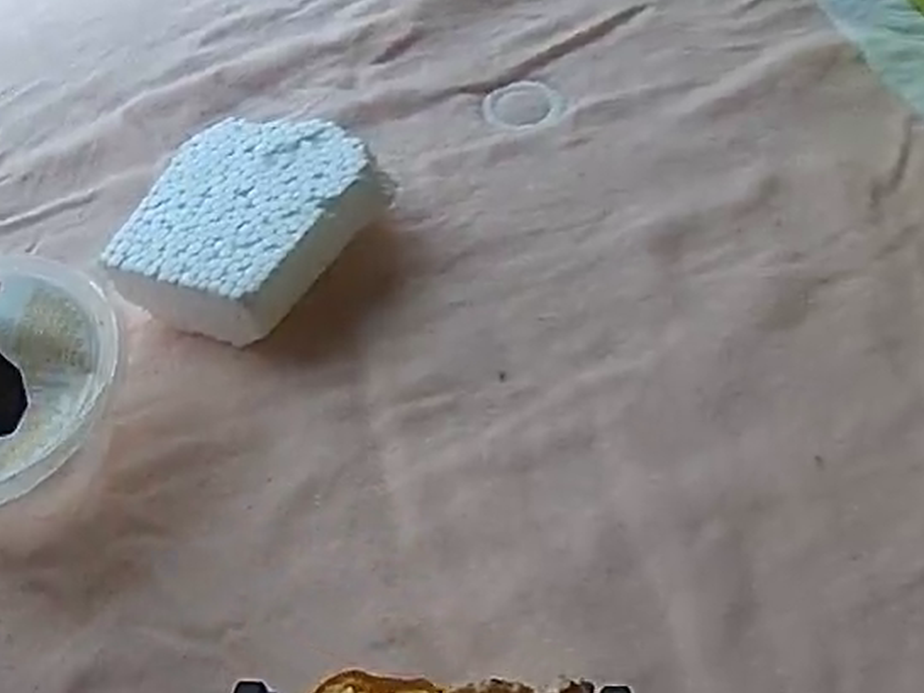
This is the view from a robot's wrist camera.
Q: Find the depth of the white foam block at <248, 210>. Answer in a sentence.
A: The distance from the camera to the white foam block at <248, 210> is 26 centimeters.
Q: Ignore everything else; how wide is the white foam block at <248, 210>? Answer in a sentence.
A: Edge to edge, the white foam block at <248, 210> spans 7 centimeters.
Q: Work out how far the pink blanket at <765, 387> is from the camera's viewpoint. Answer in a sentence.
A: In this image, the depth of the pink blanket at <765, 387> is roughly 22 centimeters.
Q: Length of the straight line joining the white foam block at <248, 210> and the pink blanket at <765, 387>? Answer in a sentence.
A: From the white foam block at <248, 210> to the pink blanket at <765, 387> it is 13 centimeters.
